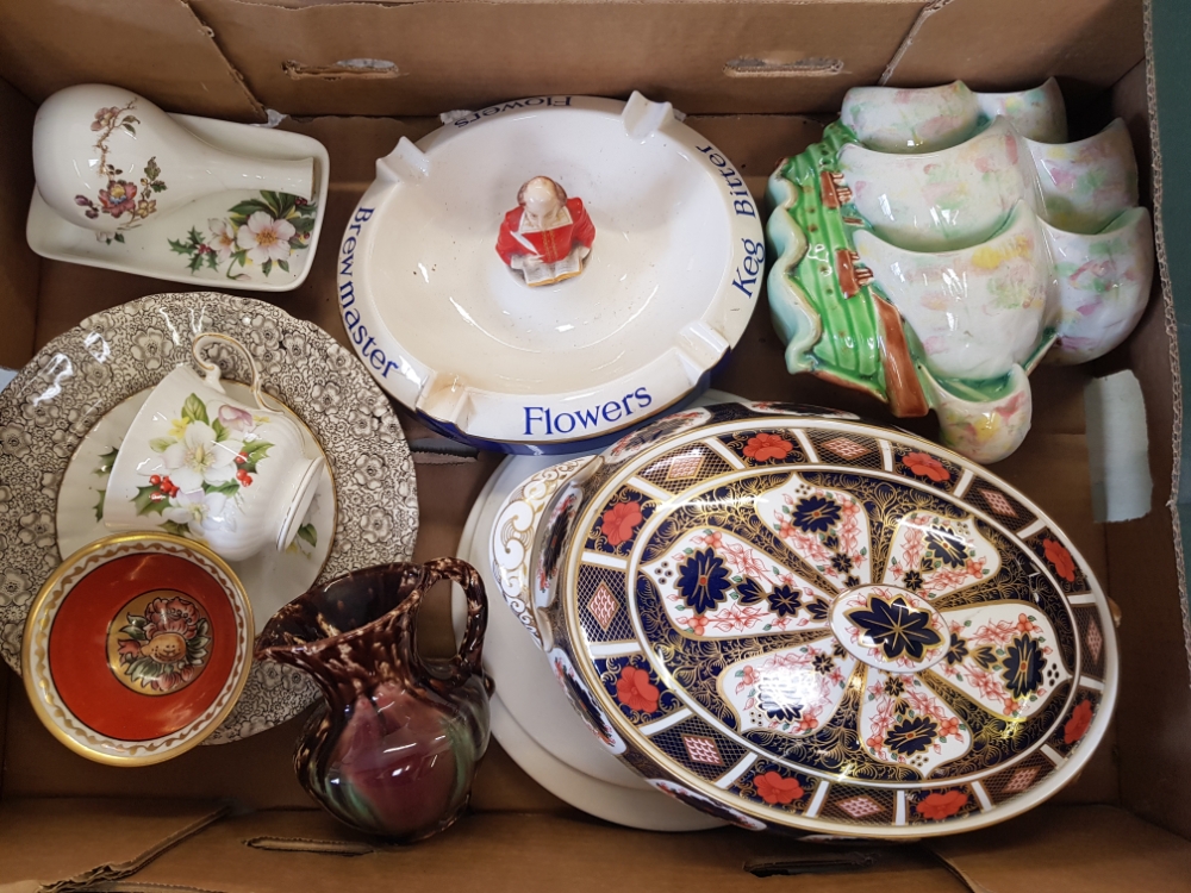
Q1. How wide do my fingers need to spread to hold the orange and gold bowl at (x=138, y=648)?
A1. about 11.7 centimeters

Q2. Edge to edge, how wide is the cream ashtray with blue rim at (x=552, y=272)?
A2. about 22.9 centimeters

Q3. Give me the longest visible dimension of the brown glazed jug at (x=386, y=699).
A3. about 12.4 centimeters

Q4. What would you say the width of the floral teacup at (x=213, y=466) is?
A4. about 9.4 centimeters

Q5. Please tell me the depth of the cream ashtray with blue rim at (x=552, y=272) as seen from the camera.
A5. about 62.8 centimeters

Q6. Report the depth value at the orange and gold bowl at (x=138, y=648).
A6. about 57.2 centimeters

